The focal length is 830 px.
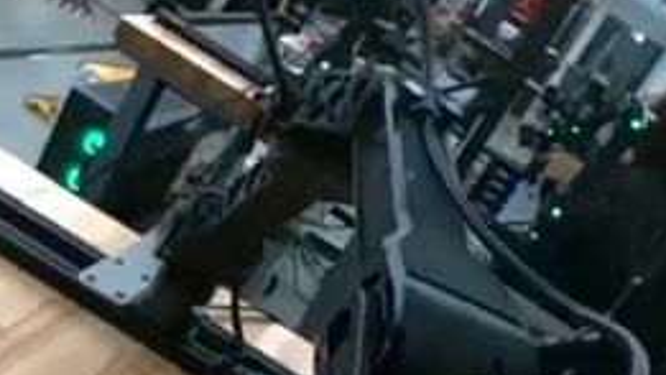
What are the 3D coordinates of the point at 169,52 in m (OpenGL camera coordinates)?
(-0.361, 0.299, -1.970)

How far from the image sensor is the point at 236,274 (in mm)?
748

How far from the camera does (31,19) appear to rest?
466.8 cm

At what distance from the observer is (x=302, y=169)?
1.748ft

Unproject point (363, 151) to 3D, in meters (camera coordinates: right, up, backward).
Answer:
(0.016, 0.017, -0.416)

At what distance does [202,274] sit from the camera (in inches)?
30.73

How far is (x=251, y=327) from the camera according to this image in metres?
0.901

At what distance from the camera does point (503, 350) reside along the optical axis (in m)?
0.295

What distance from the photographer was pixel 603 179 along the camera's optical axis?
6.348 ft

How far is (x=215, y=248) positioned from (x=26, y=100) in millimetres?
3172

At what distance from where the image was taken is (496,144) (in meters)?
2.031

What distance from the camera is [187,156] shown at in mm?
2719

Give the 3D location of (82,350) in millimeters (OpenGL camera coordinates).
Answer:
(-217, -145, -743)

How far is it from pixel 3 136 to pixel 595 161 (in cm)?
226.9

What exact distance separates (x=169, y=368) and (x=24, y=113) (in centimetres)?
299.4

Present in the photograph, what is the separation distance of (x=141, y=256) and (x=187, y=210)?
0.471 ft
